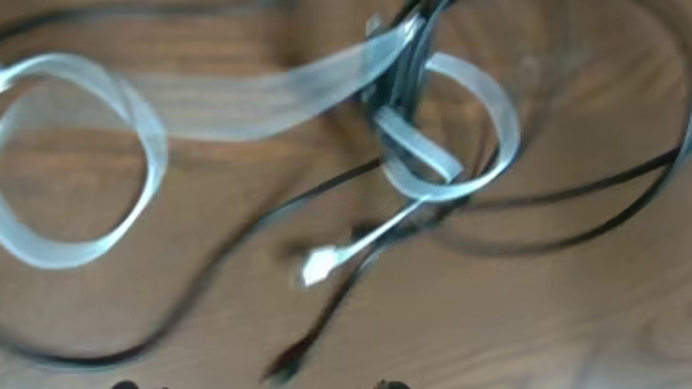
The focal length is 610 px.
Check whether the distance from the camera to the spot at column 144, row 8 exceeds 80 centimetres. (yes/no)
No
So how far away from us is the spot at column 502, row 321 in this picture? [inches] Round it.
~18 inches
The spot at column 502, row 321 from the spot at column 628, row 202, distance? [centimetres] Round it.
~19 centimetres
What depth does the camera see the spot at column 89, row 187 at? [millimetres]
~295 millimetres
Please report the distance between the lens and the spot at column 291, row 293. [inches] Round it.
~14 inches
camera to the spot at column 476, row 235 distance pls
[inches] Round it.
~17 inches
